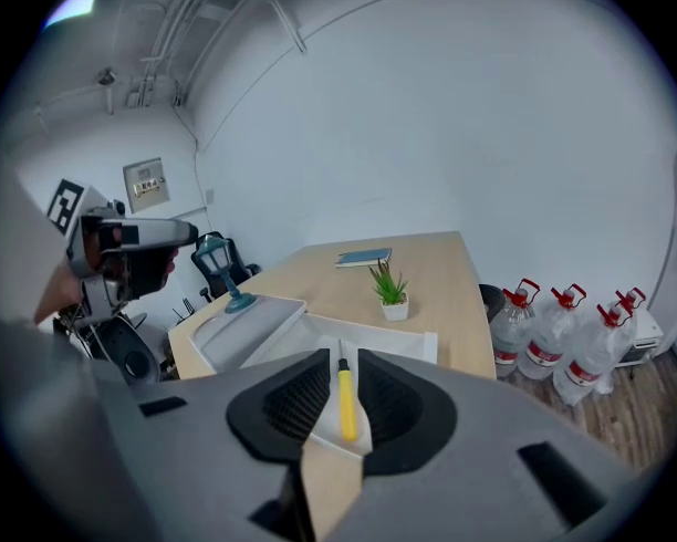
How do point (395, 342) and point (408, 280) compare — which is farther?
point (408, 280)

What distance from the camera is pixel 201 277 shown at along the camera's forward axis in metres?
1.71

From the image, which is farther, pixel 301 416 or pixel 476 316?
pixel 476 316

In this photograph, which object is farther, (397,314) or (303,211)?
(303,211)

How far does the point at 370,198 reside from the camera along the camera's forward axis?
0.84 meters

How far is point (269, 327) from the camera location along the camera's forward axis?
0.28 meters

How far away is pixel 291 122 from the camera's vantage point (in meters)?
0.82

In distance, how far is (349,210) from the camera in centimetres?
93.5

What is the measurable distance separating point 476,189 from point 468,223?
162 millimetres

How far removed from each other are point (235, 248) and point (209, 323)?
1801 mm

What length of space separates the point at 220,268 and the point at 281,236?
1.04 m

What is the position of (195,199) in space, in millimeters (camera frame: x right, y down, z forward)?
(-1717, -848, 1557)

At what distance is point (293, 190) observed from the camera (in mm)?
1054

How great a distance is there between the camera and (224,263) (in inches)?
13.25

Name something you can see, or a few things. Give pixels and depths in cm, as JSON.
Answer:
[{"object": "screwdriver", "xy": [346, 402], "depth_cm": 18.3}]

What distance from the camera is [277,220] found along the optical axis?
1261mm

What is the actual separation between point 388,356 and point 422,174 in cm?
83.9

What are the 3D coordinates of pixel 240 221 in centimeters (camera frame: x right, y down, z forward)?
(-99.6, -49.8, 152.8)
